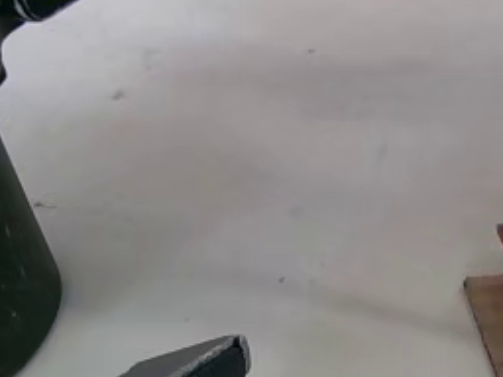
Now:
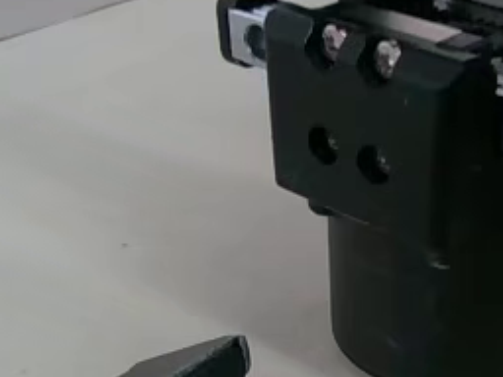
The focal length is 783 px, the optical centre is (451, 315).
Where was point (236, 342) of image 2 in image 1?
on the gripper
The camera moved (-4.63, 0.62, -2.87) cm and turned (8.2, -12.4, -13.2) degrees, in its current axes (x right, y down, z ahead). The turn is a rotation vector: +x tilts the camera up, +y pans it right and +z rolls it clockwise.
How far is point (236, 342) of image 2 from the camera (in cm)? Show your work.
Match in image 1: it moves with the camera, so can't triangulate
Depth by eye ≈ 9.6 cm
